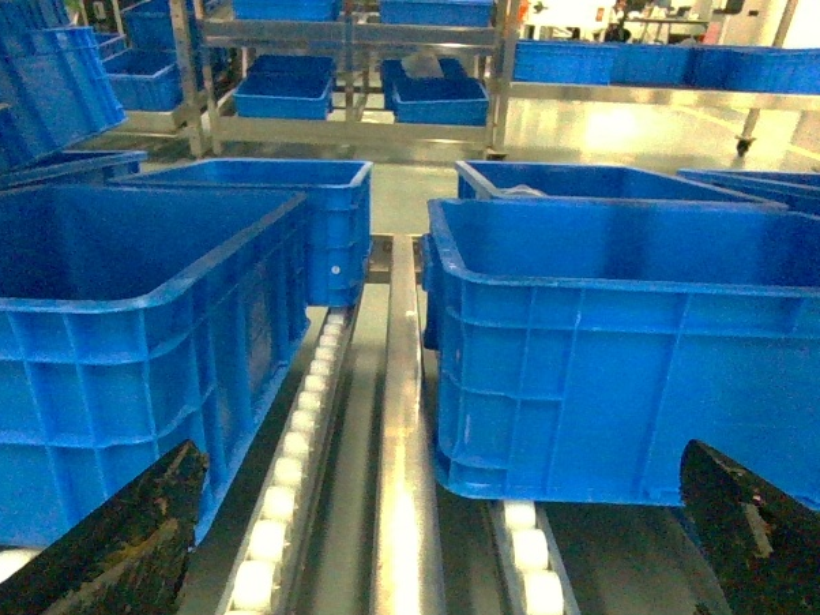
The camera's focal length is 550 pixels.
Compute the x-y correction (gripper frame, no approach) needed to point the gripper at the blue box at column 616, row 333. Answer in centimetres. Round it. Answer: Right by 12 cm, down by 9 cm.
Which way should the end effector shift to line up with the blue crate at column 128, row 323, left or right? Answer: Left.
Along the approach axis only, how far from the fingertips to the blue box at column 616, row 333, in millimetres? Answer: 209 mm.
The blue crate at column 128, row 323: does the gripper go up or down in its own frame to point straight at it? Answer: Down.
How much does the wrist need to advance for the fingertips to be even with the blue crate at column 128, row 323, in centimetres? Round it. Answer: 16 cm.
